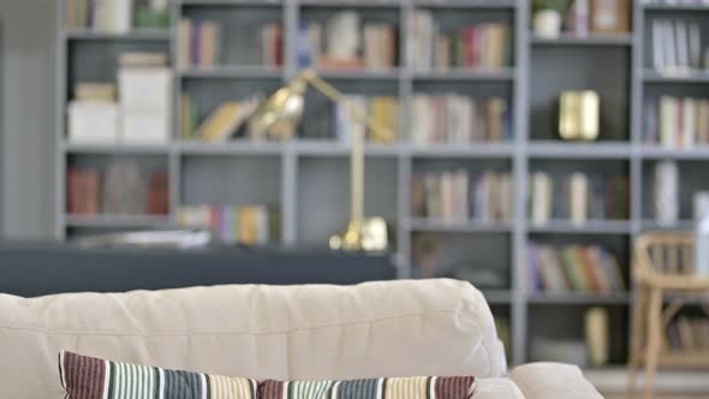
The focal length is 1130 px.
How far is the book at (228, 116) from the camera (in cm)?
587.1
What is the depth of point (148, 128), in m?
5.816
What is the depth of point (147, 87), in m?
5.836
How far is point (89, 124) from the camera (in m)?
5.824
